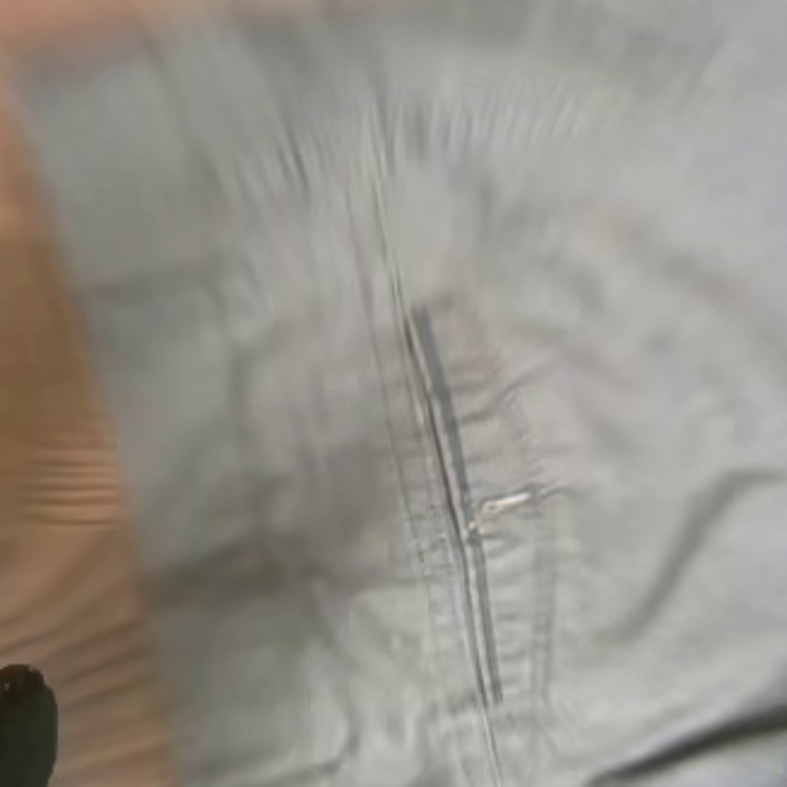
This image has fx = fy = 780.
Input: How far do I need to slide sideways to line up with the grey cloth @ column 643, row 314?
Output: Right by 7.6cm.
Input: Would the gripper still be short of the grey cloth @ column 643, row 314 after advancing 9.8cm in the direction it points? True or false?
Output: True.
